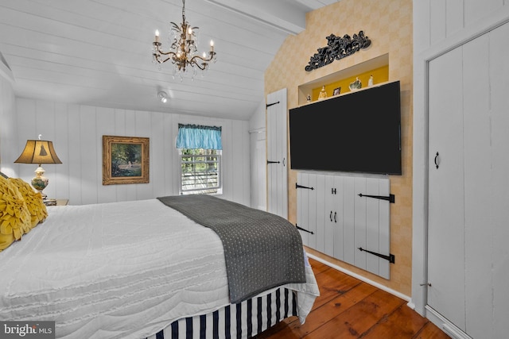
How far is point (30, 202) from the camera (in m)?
1.729
